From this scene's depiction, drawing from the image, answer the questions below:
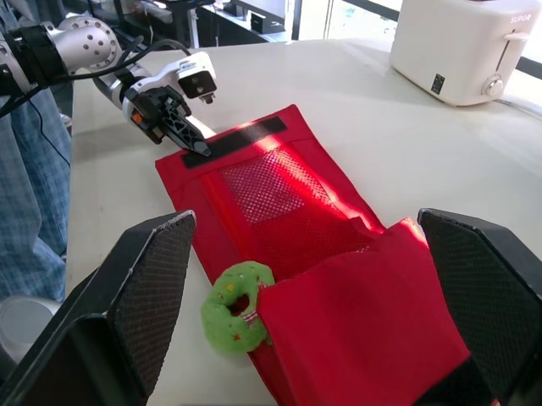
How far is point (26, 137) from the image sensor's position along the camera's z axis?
75.9cm

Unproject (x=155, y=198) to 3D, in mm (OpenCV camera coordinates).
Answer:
(-130, -6, 361)

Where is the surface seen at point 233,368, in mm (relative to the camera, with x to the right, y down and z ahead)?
(-29, 117, 232)

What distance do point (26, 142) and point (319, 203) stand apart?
778 millimetres

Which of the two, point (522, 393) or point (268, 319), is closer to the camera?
point (522, 393)

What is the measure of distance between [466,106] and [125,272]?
0.62 m

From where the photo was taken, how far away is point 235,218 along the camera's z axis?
0.32 metres

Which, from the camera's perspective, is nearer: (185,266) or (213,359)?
(185,266)

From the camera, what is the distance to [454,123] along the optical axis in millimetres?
504

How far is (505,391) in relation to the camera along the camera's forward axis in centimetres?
6.5

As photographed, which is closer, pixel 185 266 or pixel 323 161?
pixel 185 266

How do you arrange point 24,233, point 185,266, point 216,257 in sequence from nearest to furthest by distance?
point 185,266 → point 216,257 → point 24,233

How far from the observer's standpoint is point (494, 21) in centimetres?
45.7

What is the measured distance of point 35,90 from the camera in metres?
0.38

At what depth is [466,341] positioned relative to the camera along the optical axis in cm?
7.8

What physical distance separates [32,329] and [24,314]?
24 mm

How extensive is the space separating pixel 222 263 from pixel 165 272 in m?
0.22

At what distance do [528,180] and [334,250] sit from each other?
11.71 inches

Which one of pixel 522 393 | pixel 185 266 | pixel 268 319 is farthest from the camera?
pixel 268 319

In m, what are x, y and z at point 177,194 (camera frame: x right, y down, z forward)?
(-0.103, -0.010, 0.351)

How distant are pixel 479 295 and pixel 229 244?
249mm

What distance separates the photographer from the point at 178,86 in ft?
1.31

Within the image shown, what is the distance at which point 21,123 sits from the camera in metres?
0.74
